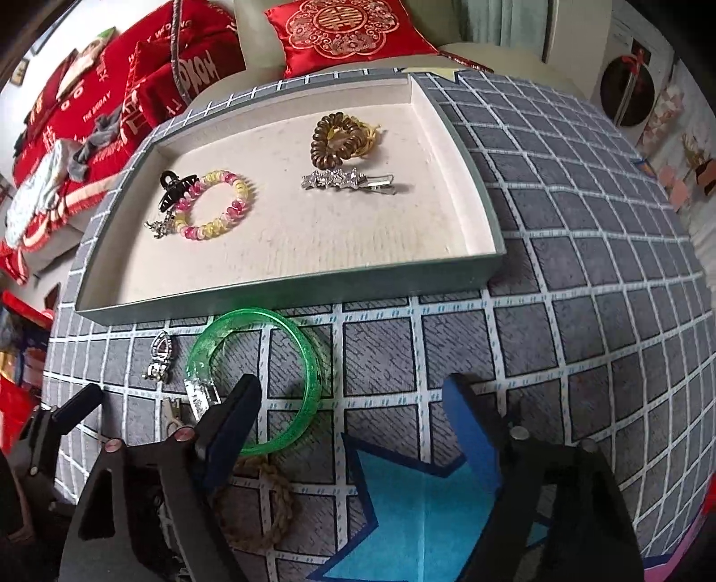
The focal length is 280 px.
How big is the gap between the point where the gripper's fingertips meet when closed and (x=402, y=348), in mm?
29

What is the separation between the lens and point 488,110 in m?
0.202

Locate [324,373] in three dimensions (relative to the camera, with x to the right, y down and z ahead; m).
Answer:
(-0.013, 0.033, 0.130)

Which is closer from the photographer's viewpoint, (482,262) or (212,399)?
(482,262)

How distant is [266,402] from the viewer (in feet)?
0.422

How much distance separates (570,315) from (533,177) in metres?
0.113

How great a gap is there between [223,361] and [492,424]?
0.133m

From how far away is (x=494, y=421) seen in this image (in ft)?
0.245

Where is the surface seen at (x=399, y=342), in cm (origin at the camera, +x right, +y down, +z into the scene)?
(2.4, 1.8, 13.1)

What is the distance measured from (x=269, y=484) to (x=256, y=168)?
0.720 ft

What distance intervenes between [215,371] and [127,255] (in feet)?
0.521

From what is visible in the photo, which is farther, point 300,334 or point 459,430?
point 300,334

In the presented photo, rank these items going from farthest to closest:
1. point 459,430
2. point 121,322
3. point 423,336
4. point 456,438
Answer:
point 121,322 > point 423,336 > point 456,438 > point 459,430

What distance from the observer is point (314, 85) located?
19.5 centimetres

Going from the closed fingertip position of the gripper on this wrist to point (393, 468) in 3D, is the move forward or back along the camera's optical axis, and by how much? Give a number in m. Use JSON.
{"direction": "back", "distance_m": 0.020}

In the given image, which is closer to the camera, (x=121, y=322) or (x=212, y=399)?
(x=212, y=399)

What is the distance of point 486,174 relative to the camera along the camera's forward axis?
165 millimetres

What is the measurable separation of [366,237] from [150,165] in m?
0.266

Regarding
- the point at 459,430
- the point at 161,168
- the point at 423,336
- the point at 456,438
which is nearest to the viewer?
the point at 459,430

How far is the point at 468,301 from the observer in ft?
0.437

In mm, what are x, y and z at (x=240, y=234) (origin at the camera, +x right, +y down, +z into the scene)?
(-73, -47, 168)

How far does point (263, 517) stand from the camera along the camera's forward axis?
0.105 metres

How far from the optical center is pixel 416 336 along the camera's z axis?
0.429 feet

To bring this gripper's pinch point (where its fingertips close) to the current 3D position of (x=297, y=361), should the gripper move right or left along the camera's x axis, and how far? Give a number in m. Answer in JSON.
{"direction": "left", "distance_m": 0.028}

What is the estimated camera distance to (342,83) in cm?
19.3

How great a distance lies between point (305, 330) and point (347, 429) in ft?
0.177

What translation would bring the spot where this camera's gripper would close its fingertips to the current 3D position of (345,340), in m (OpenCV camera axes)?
(-0.004, -0.019, 0.006)
